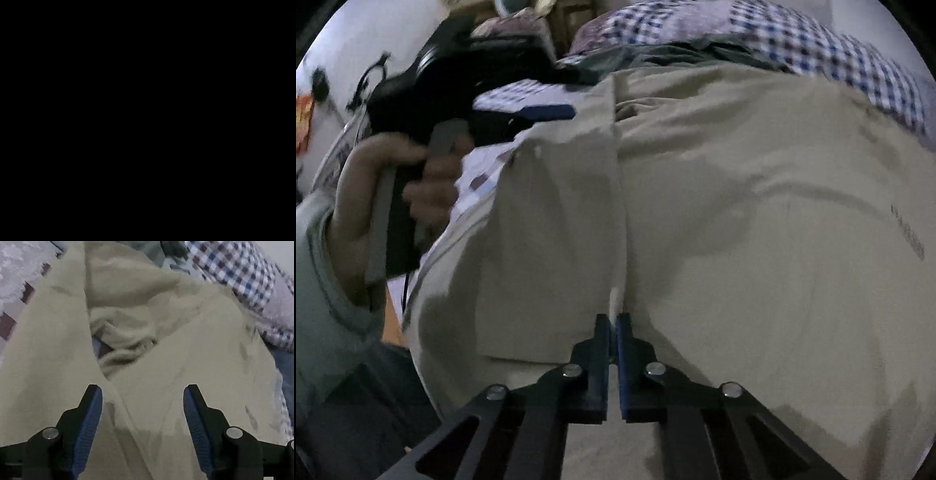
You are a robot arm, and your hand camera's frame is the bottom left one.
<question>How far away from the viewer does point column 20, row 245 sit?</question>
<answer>19.0 centimetres</answer>
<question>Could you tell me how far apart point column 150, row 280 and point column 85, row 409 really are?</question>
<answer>21.9 centimetres</answer>
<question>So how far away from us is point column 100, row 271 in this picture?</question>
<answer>21.7 centimetres</answer>
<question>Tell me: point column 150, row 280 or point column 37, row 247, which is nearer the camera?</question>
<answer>point column 37, row 247</answer>
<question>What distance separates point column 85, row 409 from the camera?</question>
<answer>9.5 centimetres</answer>
